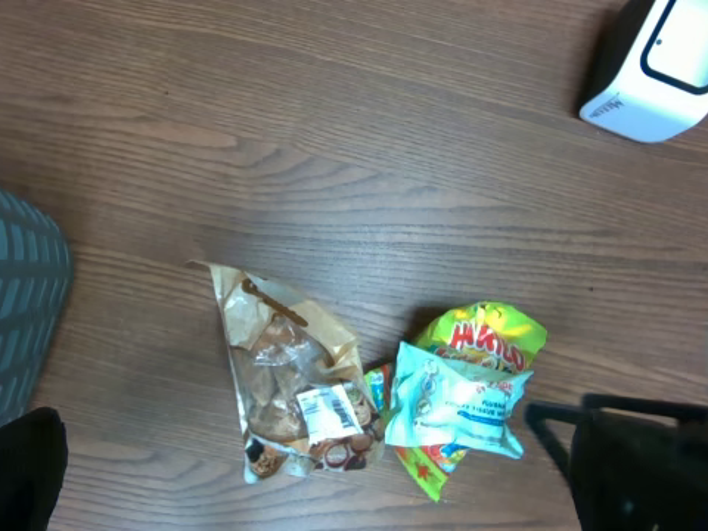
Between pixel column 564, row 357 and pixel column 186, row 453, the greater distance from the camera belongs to pixel column 564, row 357.
